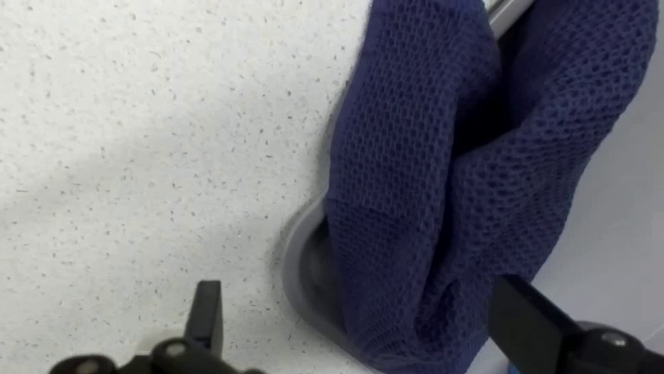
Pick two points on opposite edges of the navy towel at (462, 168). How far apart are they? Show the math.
Physical size ~ 12.7 cm
Endpoints: (334, 130), (570, 201)
Size in pixels = sqrt((570 - 334)**2 + (201 - 130)**2) = 246 px
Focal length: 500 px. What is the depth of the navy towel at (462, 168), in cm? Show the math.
Depth = focal length * physical size / size in pixels = 500 * 12.7 / 246 = 25.8 cm
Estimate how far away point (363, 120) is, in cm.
26.7
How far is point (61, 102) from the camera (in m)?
0.276
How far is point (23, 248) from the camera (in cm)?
30.7
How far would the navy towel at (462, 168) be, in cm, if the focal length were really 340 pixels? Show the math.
Depth = focal length * physical size / size in pixels = 340 * 12.7 / 246 = 17.6 cm
